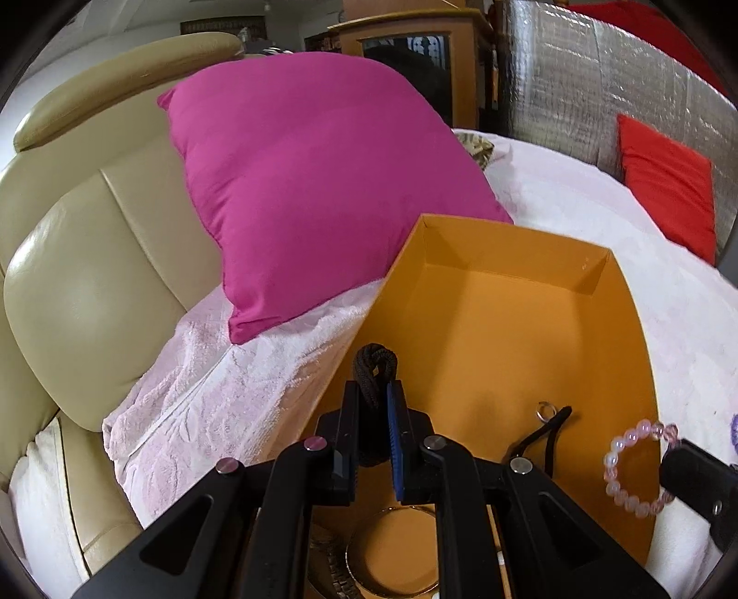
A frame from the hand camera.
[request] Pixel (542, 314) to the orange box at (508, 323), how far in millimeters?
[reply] About 40 millimeters.
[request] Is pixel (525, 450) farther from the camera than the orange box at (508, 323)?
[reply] No.
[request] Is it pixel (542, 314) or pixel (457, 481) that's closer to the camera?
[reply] Pixel (457, 481) is nearer the lens.
